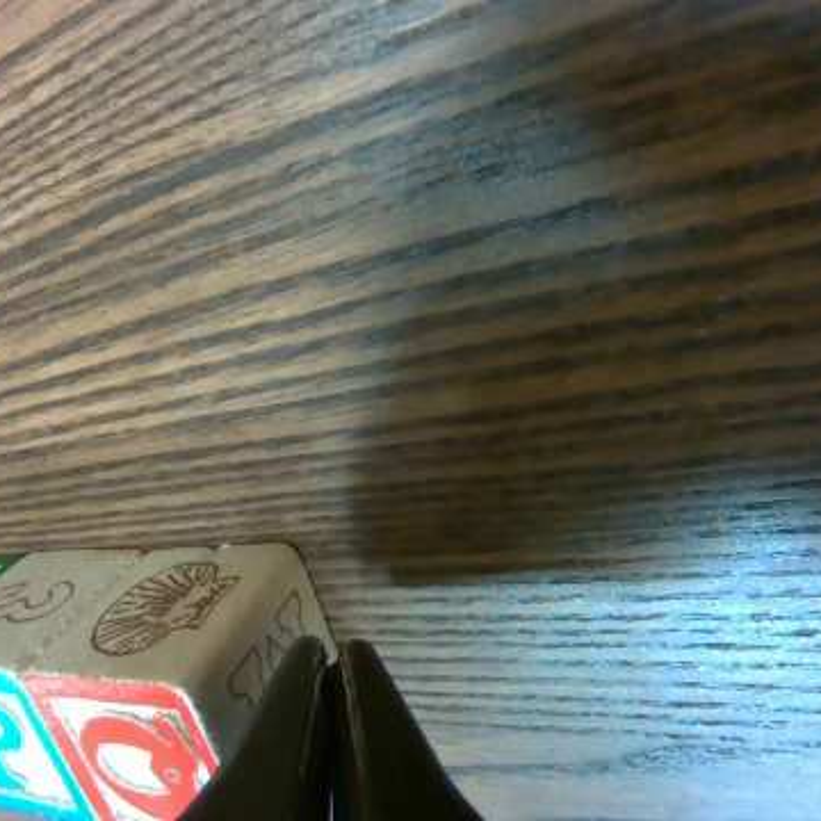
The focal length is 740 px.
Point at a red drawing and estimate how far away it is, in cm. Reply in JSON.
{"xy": [165, 605], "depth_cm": 10.5}
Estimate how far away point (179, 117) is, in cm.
8.8
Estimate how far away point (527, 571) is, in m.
0.095
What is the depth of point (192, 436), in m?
0.109
